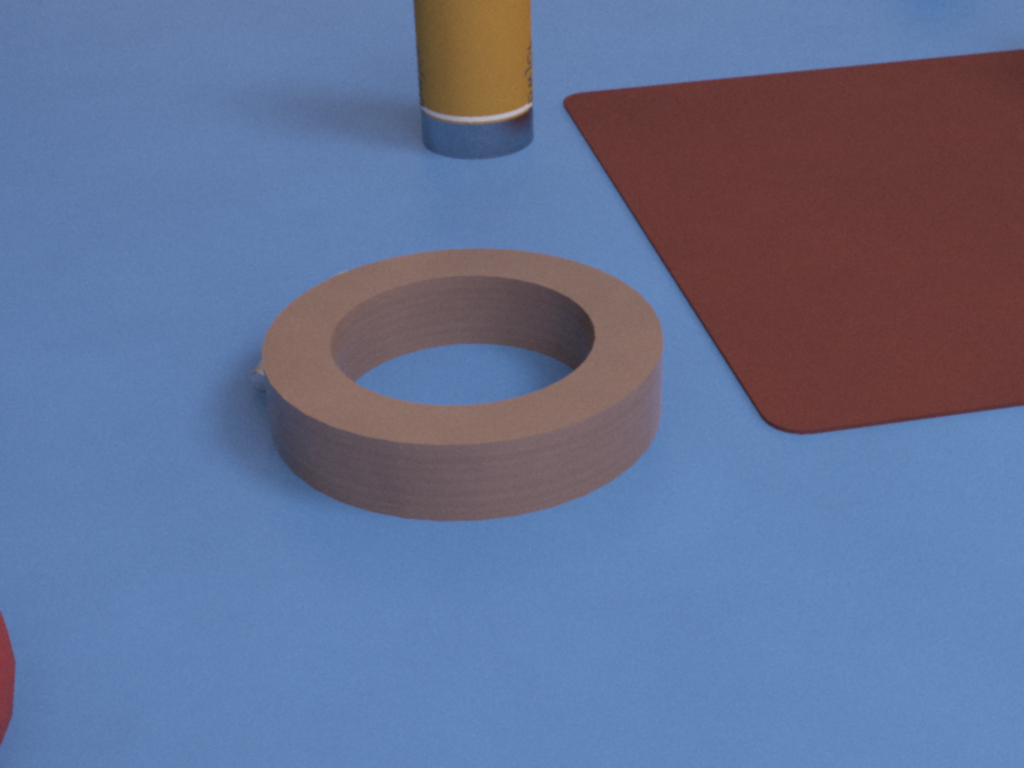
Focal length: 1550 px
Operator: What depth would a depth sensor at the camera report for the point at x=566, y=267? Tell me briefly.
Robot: I'd estimate 47.9 cm.
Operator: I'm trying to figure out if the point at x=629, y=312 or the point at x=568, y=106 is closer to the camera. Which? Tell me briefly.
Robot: The point at x=629, y=312, I think.
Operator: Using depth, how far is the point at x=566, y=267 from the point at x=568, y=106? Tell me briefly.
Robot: It comes to 19.9 cm.
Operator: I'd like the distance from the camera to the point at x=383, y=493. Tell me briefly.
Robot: Estimated at 40.7 cm.
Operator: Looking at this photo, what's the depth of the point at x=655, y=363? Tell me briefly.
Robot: Maybe 42.7 cm.
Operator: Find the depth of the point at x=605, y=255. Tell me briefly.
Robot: Somewhere near 53.9 cm.
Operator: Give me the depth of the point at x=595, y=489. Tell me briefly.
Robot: About 41.7 cm from the camera.
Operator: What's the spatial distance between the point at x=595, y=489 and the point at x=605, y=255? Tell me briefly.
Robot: Around 14.3 cm.
